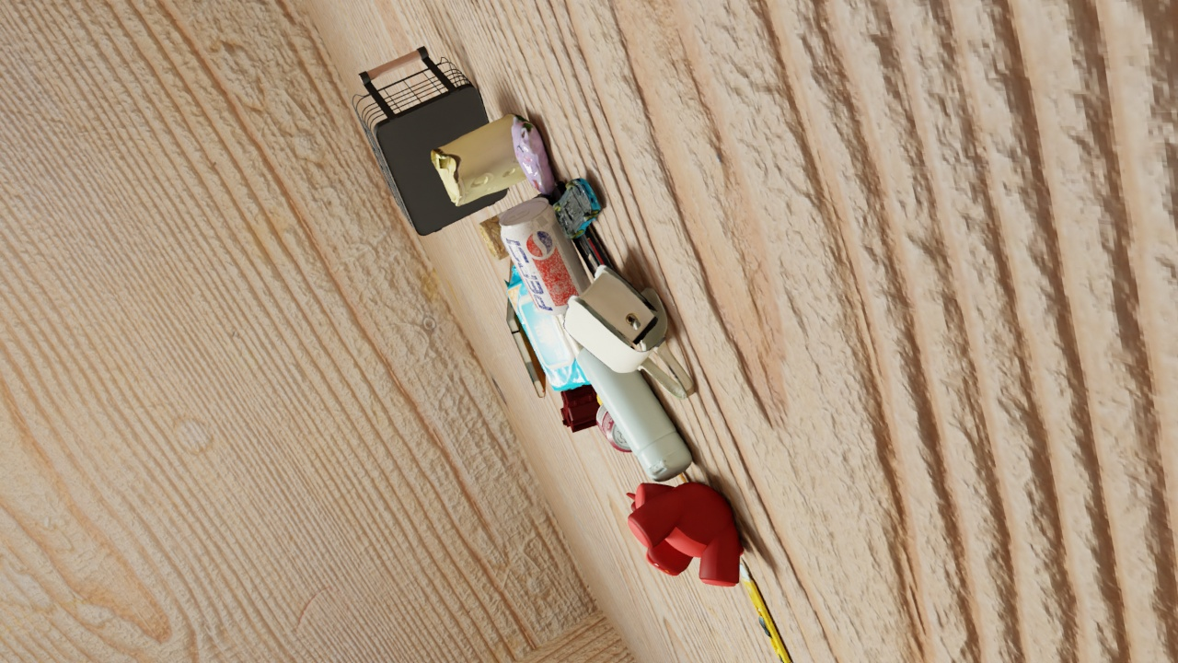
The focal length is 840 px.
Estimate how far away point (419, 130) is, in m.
1.227
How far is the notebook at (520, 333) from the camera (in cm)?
141.3
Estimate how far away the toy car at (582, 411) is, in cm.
148.6
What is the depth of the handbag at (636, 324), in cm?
97.9
